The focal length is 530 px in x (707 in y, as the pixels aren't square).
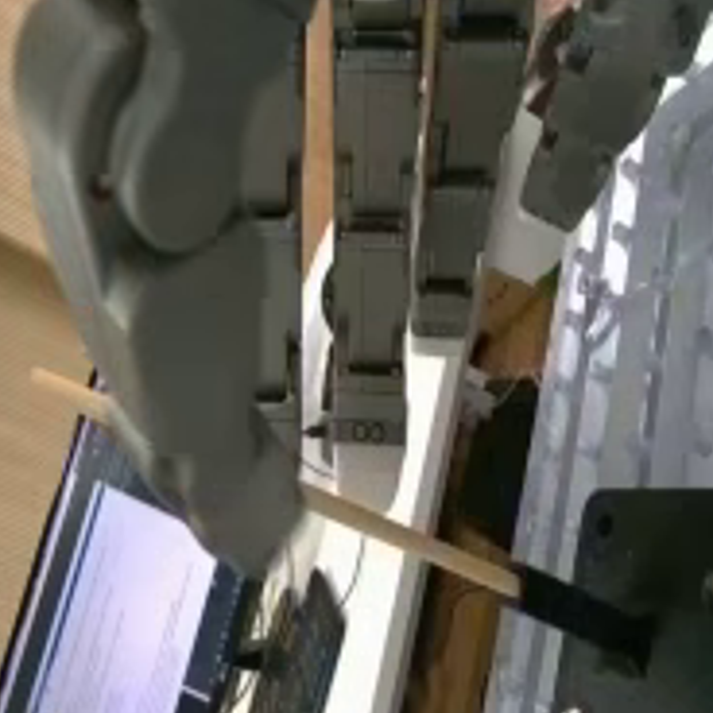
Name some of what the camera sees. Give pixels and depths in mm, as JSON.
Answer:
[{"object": "black plate", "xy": [676, 652], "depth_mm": 144}]

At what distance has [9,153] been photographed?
2208 mm

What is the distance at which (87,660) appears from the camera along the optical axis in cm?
78.2

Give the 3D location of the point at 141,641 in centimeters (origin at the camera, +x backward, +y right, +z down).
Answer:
(-79.0, -32.5, 32.4)

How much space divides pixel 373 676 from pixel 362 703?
2.6cm

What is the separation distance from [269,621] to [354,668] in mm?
497

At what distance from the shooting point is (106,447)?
814 mm

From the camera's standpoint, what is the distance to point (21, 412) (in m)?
2.276

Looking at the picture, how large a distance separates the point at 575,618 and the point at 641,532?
33 millimetres

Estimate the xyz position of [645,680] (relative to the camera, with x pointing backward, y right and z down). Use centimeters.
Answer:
(-15.0, 8.2, 6.9)

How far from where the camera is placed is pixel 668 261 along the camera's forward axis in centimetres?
21.2

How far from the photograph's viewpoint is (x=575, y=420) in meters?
0.231

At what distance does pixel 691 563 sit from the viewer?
147 millimetres

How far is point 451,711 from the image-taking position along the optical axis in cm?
160.9

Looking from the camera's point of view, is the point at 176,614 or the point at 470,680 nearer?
the point at 176,614

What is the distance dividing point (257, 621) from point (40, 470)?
5.502 ft

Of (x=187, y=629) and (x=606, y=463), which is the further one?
(x=187, y=629)
